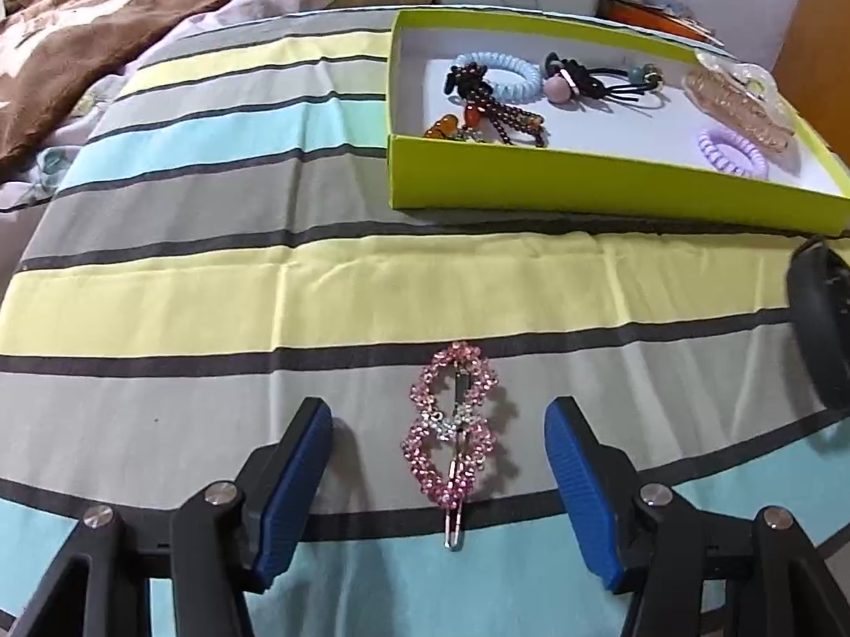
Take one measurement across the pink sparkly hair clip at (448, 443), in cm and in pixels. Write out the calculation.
Real size: about 2.4 cm
Opposite edges: (406, 438), (491, 450)
Size in pixels = sqrt((491 - 406)^2 + (450 - 438)^2) = 86 px
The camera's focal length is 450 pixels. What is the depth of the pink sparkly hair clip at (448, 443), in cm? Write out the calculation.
Distance from the camera = focal length * real size / size in pixels = 450 * 2.4 / 86 = 12.6 cm
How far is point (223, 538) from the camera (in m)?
0.065
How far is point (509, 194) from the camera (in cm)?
16.6
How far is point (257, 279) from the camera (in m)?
0.149
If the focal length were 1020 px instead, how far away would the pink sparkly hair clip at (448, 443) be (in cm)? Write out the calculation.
Distance from the camera = focal length * real size / size in pixels = 1020 * 2.4 / 86 = 28.5 cm
